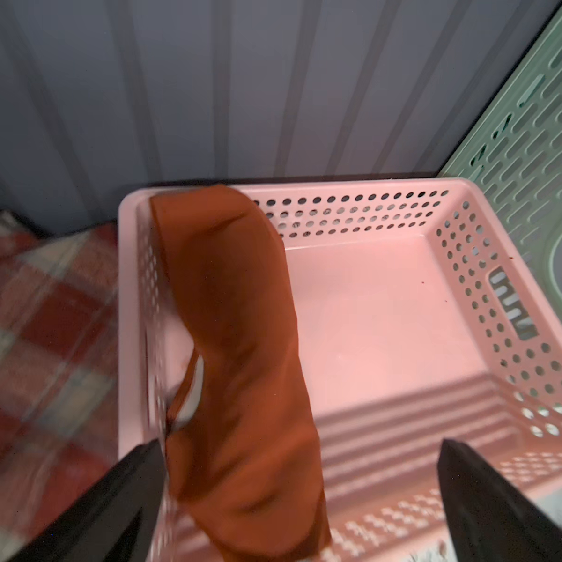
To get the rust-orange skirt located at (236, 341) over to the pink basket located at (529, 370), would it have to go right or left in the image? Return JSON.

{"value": "right"}

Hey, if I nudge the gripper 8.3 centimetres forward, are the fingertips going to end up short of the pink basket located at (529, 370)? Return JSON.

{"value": true}

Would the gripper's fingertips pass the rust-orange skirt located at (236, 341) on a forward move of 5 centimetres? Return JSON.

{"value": false}

